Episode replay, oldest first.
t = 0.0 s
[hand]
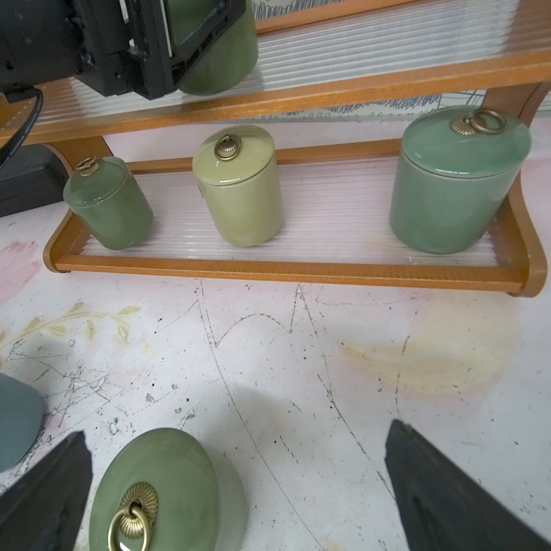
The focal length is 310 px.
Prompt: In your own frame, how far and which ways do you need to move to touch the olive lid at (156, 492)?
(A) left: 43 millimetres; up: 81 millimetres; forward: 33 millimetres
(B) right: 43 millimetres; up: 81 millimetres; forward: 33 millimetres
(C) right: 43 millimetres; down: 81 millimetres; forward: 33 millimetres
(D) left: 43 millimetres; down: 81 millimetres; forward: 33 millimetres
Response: (D)

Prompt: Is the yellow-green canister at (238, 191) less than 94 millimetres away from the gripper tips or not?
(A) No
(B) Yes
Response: (A)

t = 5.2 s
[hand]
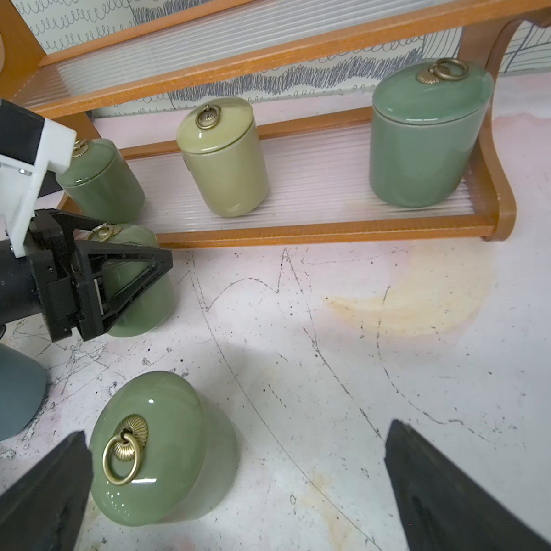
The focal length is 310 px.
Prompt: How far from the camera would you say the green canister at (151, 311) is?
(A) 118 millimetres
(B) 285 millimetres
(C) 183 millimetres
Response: (B)

